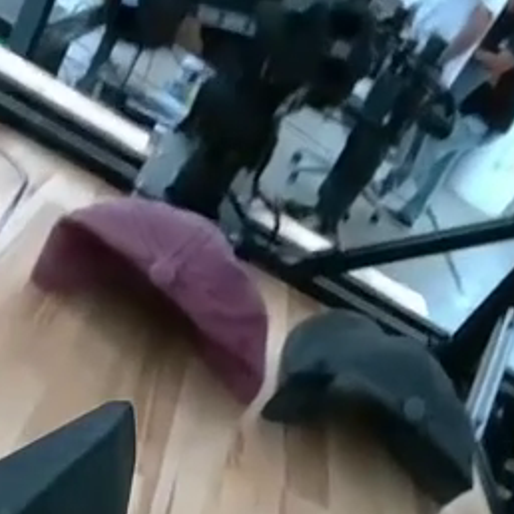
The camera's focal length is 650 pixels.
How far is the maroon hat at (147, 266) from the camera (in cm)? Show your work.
Actual size ≈ 16.4 cm
Opposite edges: (62, 219), (265, 333)
Size in the image = √((265 − 62)² + (333 − 219)²) = 233 px
Distance = focal length × actual size ÷ size in the image = 650 × 16.4 ÷ 233 = 45.8 cm
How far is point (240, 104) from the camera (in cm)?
60.7
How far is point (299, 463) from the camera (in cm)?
50.5
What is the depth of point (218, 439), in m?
0.470
